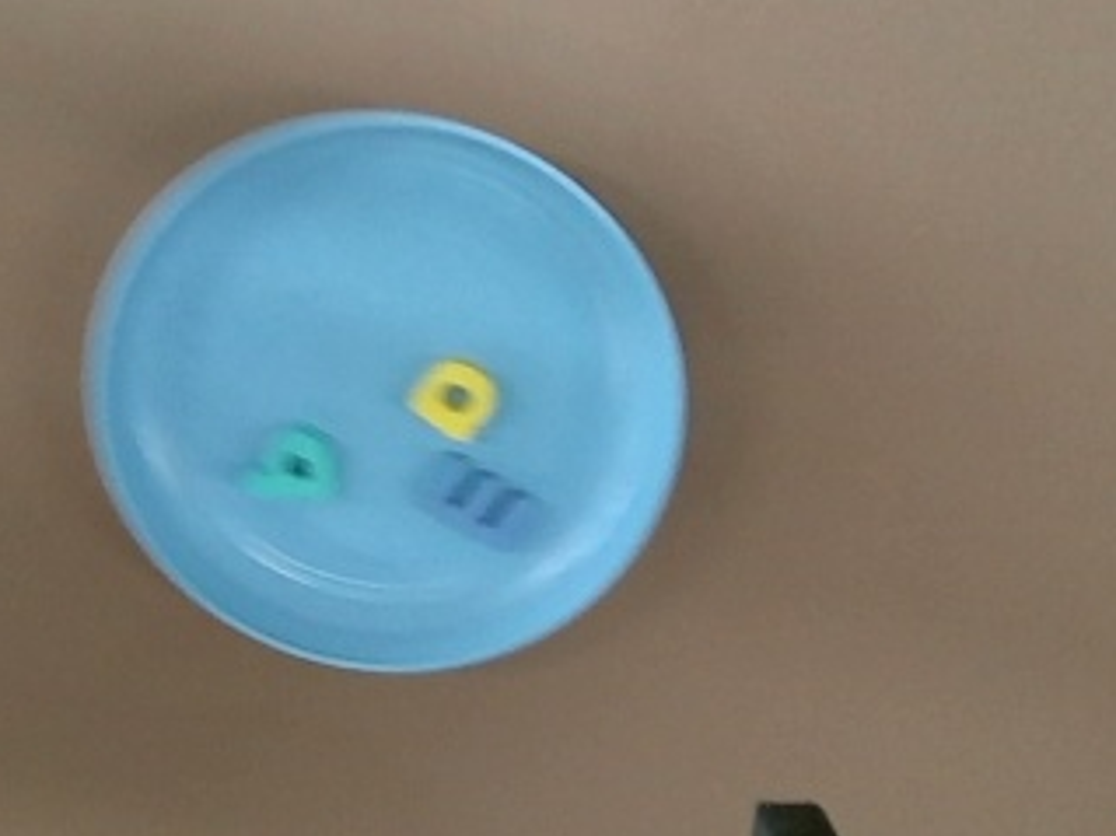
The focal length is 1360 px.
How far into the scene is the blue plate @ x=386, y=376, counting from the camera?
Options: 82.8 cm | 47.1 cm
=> 47.1 cm
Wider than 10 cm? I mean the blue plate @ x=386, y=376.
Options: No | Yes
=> Yes
